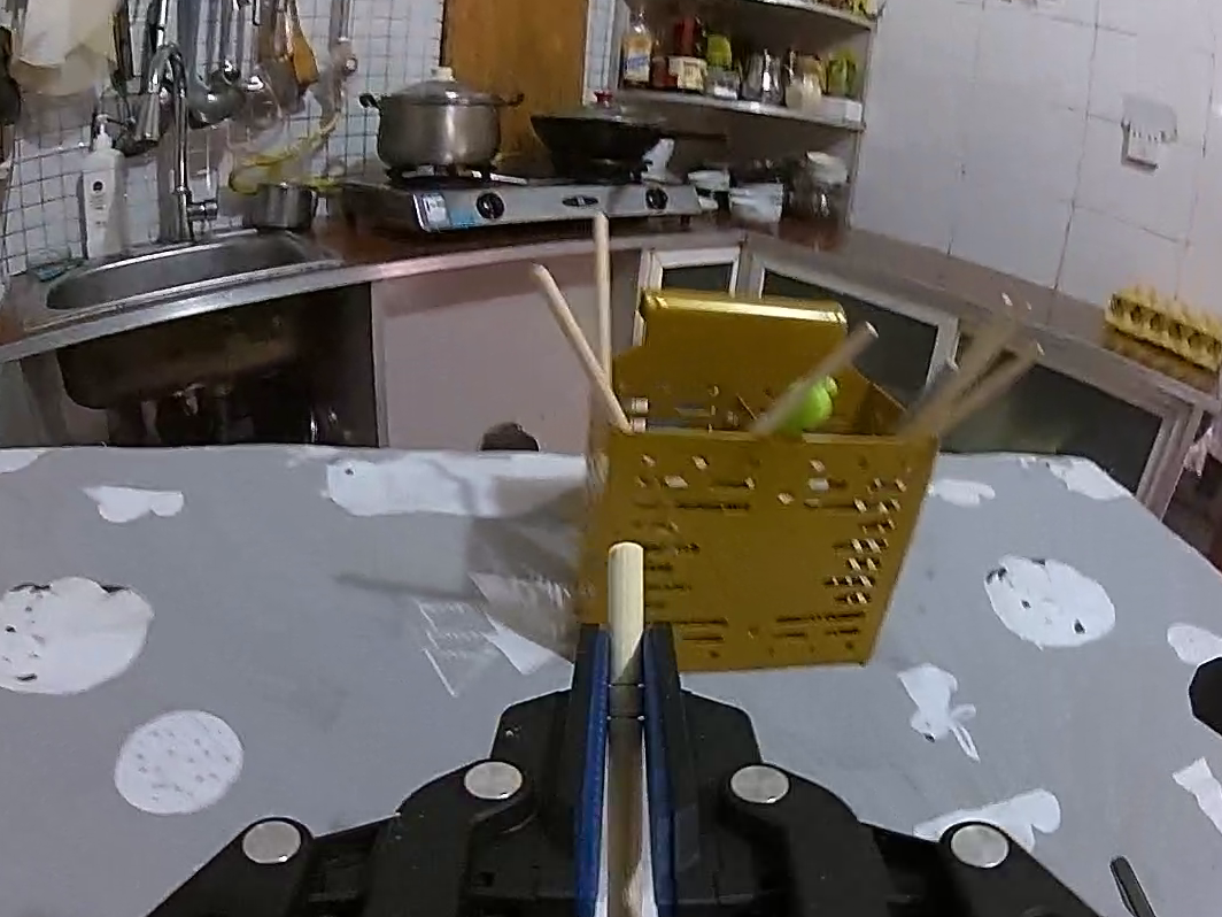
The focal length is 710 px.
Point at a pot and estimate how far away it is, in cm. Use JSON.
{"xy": [440, 125], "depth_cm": 116.3}
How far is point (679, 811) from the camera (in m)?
0.072
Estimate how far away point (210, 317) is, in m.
0.924
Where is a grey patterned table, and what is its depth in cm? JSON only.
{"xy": [164, 568], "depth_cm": 34.5}
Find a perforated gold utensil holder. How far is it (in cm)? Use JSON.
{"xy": [762, 545], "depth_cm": 30.7}
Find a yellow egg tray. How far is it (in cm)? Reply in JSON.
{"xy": [1169, 321], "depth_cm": 113.8}
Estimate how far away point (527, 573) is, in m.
0.390
